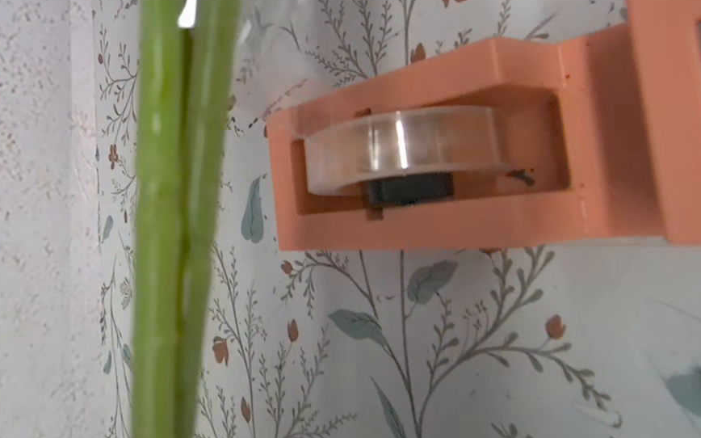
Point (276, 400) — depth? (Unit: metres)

0.284

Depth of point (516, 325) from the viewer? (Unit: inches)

7.8

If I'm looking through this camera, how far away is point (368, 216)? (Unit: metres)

0.159

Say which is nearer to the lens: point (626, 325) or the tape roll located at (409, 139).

tape roll located at (409, 139)

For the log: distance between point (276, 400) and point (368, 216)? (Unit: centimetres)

15.8

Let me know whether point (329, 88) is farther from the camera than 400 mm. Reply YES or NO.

NO

